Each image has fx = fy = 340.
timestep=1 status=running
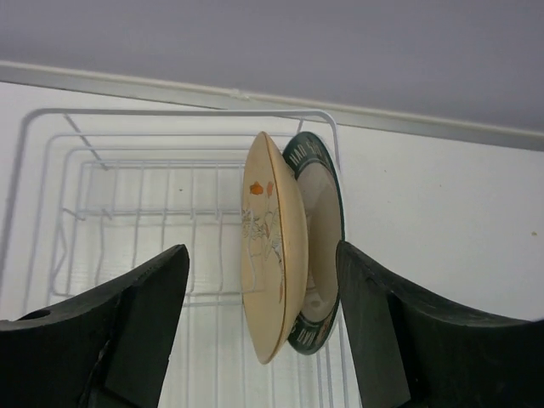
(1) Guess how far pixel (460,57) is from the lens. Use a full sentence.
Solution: In camera coordinates, pixel (460,57) has a depth of 386 millimetres.
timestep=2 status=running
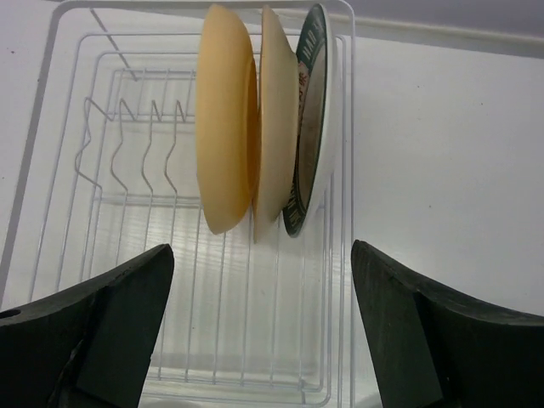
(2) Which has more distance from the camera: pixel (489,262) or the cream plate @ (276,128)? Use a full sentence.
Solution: Looking at the cream plate @ (276,128) and pixel (489,262), the one further back is pixel (489,262).
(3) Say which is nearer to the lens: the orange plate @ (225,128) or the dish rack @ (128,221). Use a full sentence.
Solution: Looking at the orange plate @ (225,128) and the dish rack @ (128,221), the camera sits closer to the orange plate.
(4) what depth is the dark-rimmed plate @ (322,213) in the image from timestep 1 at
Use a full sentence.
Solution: Measured from the camera, the dark-rimmed plate @ (322,213) in the image from timestep 1 is 264 millimetres away.
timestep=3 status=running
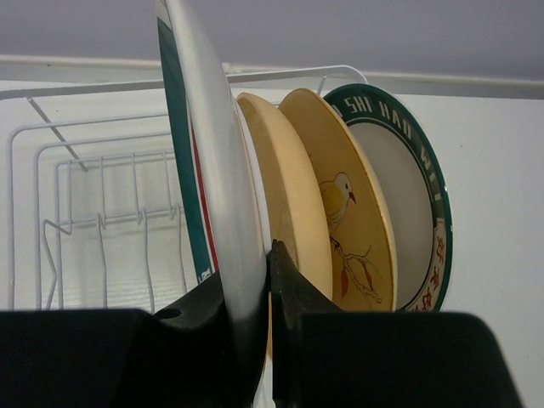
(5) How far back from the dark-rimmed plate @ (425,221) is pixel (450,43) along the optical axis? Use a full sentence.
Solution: The range offset of pixel (450,43) beyond the dark-rimmed plate @ (425,221) is 224 millimetres.
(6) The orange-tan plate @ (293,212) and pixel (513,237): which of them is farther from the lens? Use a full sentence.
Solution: Looking at the orange-tan plate @ (293,212) and pixel (513,237), the one further back is pixel (513,237).
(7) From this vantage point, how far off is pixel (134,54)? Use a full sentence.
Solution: In camera coordinates, pixel (134,54) has a depth of 388 millimetres.
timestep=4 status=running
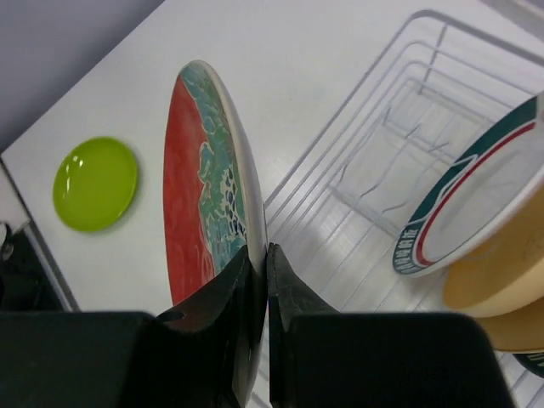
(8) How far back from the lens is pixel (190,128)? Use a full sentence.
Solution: Pixel (190,128) has a depth from the camera of 215 millimetres.
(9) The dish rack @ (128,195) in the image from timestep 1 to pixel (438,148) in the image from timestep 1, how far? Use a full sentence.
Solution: The straight-line distance between the dish rack @ (128,195) in the image from timestep 1 and pixel (438,148) in the image from timestep 1 is 430 millimetres.
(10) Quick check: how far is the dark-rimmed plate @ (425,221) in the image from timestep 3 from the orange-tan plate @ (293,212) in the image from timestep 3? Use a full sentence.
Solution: distance from the dark-rimmed plate @ (425,221) in the image from timestep 3 to the orange-tan plate @ (293,212) in the image from timestep 3 is roughly 84 millimetres
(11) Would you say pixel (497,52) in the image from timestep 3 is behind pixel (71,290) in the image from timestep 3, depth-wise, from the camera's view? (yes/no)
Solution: yes
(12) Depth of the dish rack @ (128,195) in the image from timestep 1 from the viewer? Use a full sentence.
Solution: Along the camera's viewing axis, the dish rack @ (128,195) in the image from timestep 1 is 418 millimetres out.
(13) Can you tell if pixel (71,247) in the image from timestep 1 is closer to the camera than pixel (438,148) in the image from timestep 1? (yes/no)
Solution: yes
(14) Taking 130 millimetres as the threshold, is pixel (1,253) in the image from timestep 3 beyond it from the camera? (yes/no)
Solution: yes
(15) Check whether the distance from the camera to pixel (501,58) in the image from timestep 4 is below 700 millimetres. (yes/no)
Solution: yes
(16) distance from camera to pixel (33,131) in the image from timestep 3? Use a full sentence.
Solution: The estimated depth of pixel (33,131) in the image from timestep 3 from the camera is 349 millimetres.
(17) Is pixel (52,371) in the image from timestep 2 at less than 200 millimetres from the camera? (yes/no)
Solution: yes
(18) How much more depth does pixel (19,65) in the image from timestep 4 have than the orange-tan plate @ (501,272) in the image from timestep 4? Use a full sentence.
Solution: The camera's distance to pixel (19,65) in the image from timestep 4 is greater than its distance to the orange-tan plate @ (501,272) in the image from timestep 4 by 292 millimetres.
